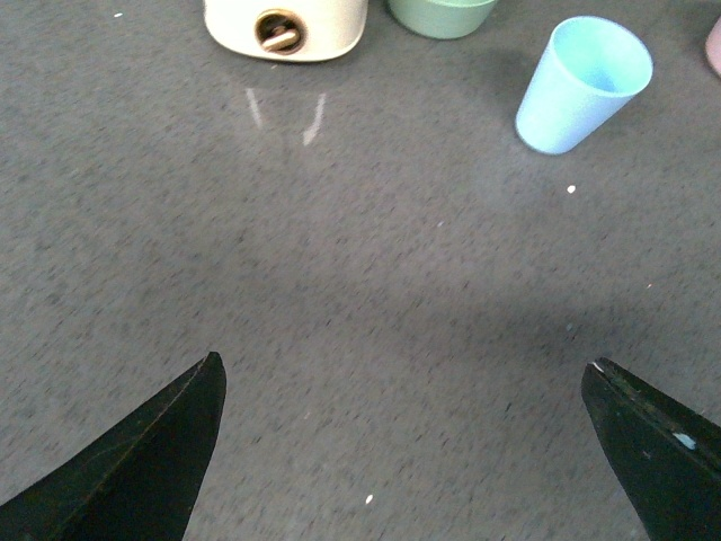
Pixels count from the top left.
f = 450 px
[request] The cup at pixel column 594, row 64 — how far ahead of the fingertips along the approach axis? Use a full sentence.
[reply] Depth-wise, along the approach, the cup at pixel column 594, row 64 lies in front of the fingers by 305 millimetres.
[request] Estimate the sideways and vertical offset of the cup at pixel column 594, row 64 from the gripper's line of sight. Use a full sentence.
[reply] The lateral and vertical move bringing the gripper in line with the cup at pixel column 594, row 64 is 174 millimetres right and 39 millimetres up.
